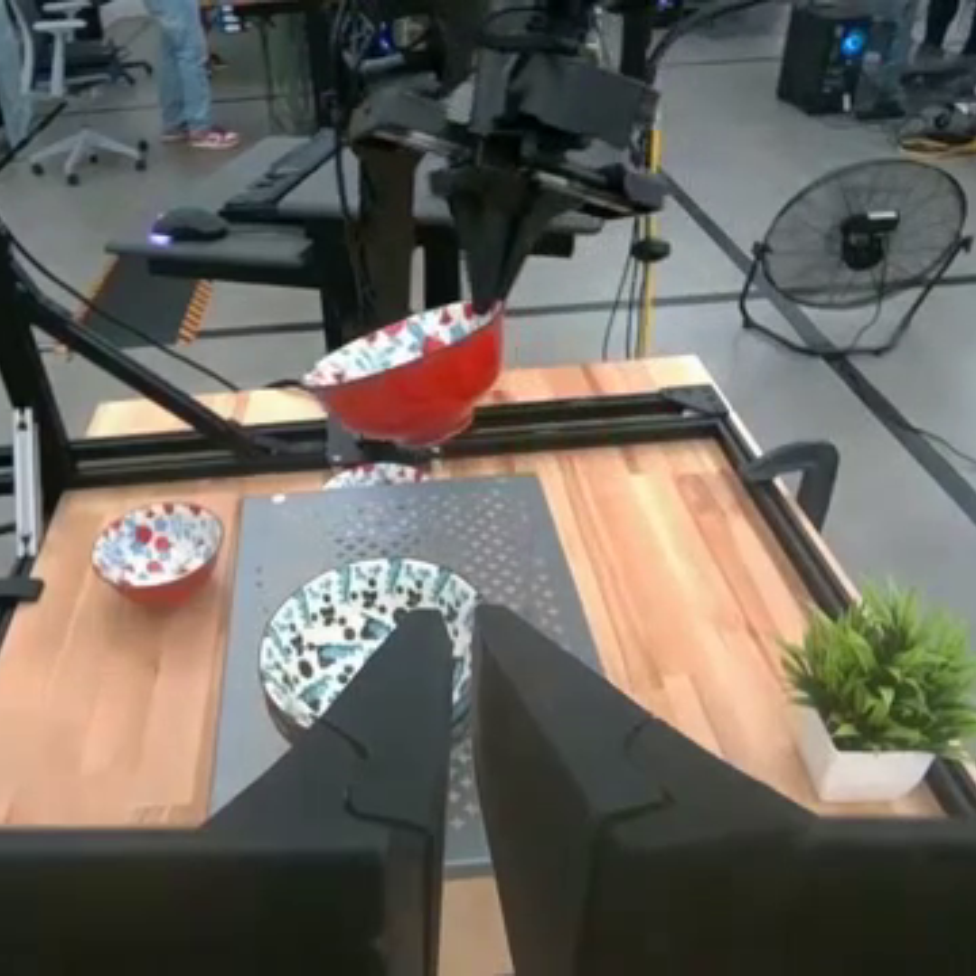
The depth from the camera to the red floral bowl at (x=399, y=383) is 51.1cm.
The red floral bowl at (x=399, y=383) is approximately 10.7cm in width.
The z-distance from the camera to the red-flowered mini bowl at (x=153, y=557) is 83.5cm.
